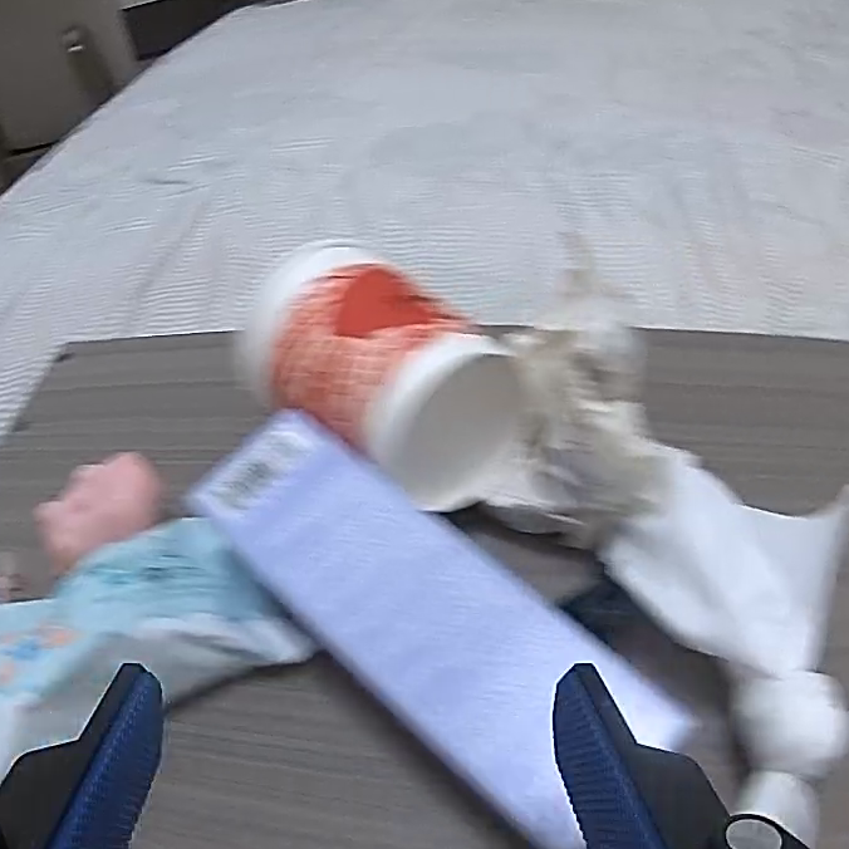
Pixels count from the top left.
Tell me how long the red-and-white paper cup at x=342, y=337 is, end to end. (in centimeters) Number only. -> 9.8
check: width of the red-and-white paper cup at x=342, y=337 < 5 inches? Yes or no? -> yes
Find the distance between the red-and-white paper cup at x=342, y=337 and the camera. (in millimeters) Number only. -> 225
